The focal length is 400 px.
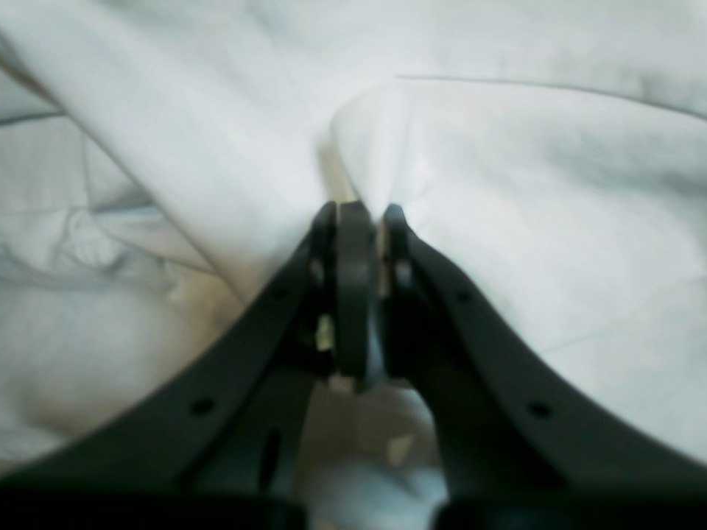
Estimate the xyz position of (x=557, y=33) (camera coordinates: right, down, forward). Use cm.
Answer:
(6.6, -7.5, 12.7)

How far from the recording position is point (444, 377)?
77 mm

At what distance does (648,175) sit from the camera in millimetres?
122

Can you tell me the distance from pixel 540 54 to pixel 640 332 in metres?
0.10

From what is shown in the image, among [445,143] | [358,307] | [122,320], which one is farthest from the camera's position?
[122,320]

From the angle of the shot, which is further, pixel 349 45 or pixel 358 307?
pixel 349 45

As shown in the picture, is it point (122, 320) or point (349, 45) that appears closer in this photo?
point (349, 45)

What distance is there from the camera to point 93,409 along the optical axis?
0.18 metres

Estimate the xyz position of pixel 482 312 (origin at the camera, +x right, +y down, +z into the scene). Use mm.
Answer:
(25, 9, 78)

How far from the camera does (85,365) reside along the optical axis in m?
0.18

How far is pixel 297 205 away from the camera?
0.409 ft

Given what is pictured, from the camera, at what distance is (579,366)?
0.13 meters

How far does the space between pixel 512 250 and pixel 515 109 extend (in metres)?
0.04

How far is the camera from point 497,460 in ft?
0.20

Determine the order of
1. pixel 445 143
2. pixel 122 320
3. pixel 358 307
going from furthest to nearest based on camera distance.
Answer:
pixel 122 320 > pixel 445 143 > pixel 358 307

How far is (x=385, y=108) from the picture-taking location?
12.2 centimetres

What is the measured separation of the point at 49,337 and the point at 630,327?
0.23m

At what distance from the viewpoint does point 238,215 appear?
0.12 m

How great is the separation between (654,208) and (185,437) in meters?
0.14

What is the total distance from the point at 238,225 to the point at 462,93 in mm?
80

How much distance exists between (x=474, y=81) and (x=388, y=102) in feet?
0.09

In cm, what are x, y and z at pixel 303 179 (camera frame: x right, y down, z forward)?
(-1.5, -2.7, 12.6)

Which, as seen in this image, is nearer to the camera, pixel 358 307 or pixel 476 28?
pixel 358 307
